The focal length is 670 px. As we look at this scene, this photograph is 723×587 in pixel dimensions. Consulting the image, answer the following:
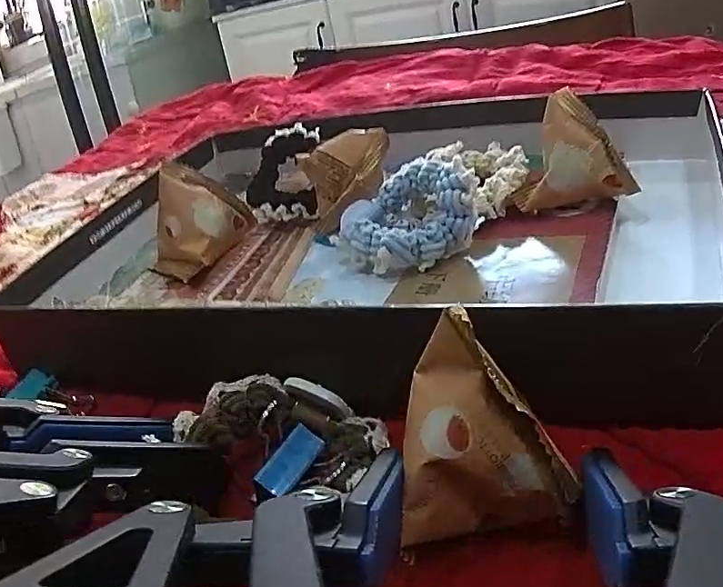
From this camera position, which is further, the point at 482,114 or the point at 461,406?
the point at 482,114

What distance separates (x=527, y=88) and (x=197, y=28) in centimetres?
209.5

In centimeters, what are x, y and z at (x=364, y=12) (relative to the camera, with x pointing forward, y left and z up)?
(191.6, 1.7, 83.8)

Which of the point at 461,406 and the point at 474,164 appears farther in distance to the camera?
the point at 474,164

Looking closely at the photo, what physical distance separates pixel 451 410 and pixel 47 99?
2.769 meters

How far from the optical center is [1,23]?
128.68 inches

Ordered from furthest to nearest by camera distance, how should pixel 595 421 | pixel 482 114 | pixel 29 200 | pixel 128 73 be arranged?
pixel 128 73, pixel 29 200, pixel 482 114, pixel 595 421

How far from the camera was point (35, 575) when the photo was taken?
70 mm

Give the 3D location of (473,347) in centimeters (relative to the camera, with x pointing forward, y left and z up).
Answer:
(13.7, -2.3, -1.1)

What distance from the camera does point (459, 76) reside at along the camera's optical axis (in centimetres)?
57.7

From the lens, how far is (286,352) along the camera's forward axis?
0.218m

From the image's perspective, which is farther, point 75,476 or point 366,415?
point 366,415

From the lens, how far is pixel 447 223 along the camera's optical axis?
28.0 centimetres

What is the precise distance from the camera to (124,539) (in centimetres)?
8.4

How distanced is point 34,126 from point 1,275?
251.7 centimetres

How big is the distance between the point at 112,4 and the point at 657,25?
5.436 ft

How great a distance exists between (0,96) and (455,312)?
3.133 metres

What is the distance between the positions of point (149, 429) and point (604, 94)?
0.282m

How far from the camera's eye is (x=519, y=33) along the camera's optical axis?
820 mm

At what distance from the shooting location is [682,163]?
31.7 cm

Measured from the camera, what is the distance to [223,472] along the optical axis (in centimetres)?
19.5

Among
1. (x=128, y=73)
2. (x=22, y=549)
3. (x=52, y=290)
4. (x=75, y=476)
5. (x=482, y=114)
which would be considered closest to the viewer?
(x=22, y=549)

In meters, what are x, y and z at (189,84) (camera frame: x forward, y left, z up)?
(2.280, 0.630, 0.727)
